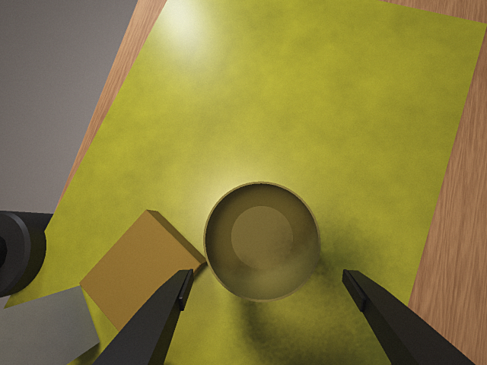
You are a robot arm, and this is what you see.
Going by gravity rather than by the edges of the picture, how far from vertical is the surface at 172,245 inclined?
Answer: 90°
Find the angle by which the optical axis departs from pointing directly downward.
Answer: 13°
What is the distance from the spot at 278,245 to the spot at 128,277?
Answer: 14.2cm
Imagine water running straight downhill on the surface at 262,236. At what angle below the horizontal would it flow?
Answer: 0°
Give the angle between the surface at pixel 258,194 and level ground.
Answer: 60°
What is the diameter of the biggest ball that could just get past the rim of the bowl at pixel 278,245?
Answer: 9.2cm
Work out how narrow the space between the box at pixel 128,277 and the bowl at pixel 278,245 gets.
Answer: 1.2cm
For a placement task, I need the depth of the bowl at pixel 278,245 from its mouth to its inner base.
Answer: 3.8cm
